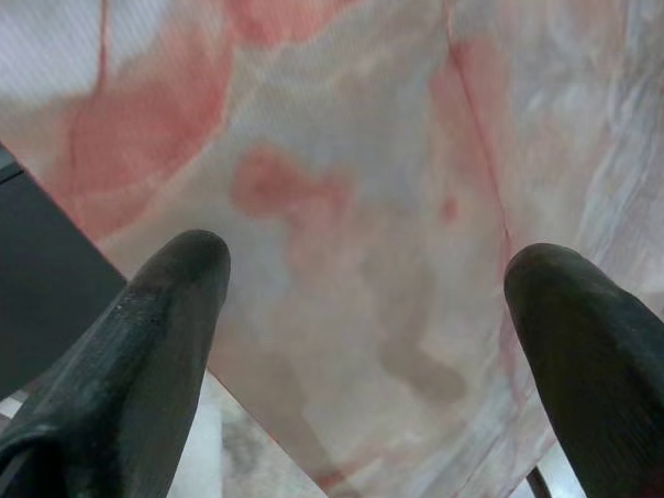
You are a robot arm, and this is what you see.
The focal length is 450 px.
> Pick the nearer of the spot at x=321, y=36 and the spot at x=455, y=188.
the spot at x=321, y=36
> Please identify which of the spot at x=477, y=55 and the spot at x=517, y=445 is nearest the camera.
the spot at x=477, y=55
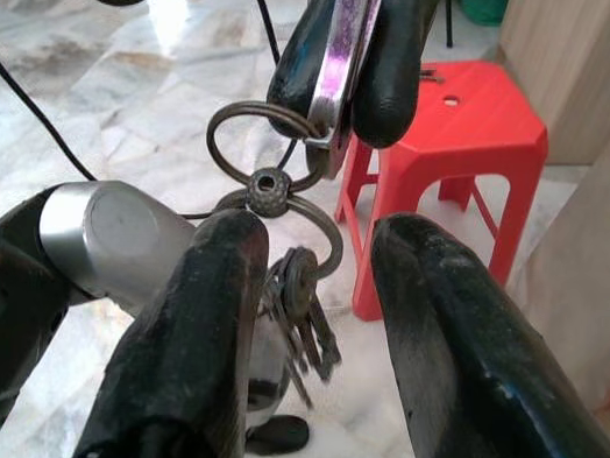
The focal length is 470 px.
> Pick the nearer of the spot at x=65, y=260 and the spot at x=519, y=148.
the spot at x=65, y=260
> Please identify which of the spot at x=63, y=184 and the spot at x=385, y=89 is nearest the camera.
the spot at x=385, y=89
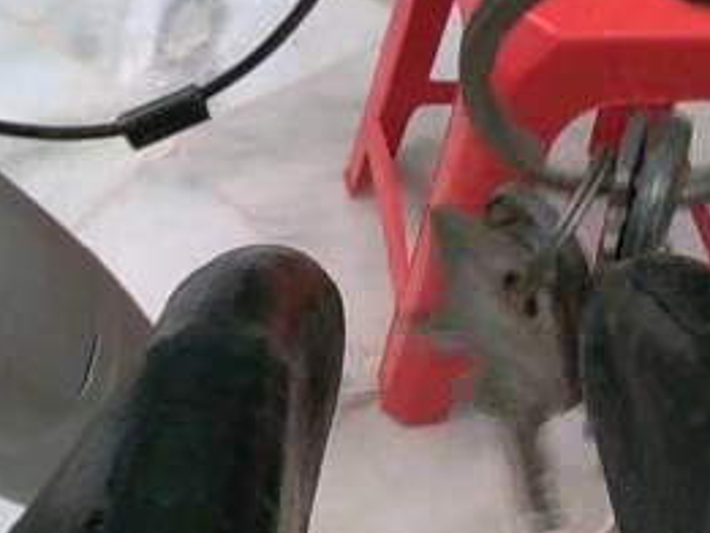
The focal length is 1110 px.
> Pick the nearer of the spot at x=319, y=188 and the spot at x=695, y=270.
the spot at x=695, y=270
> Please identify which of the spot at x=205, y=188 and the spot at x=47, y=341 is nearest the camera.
the spot at x=47, y=341
